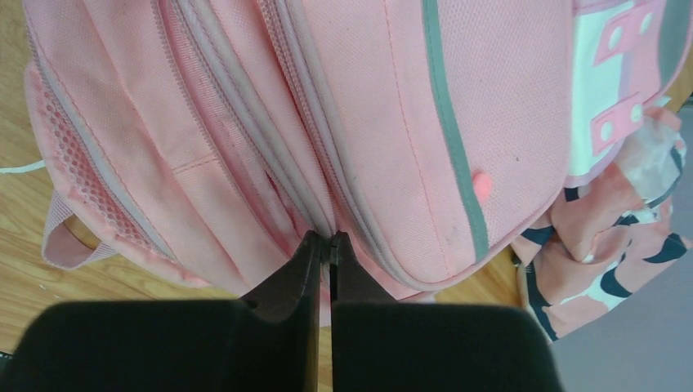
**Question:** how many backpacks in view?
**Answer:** Just one

**Question:** Give me the range from the camera to the bag @ (368, 107).
**Answer:** ~4.9 inches

**Question:** What distance separates point (577, 48) from the camera?
**Answer:** ~7.3 inches

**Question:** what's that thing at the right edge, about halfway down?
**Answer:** It's a crumpled piece of fabric with a pink, white and dark navy pattern.

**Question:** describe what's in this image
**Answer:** A dark gripper is over a pink zippered backpack lying on a wood-look surface, with a patterned pink, white and navy cloth off to the right.

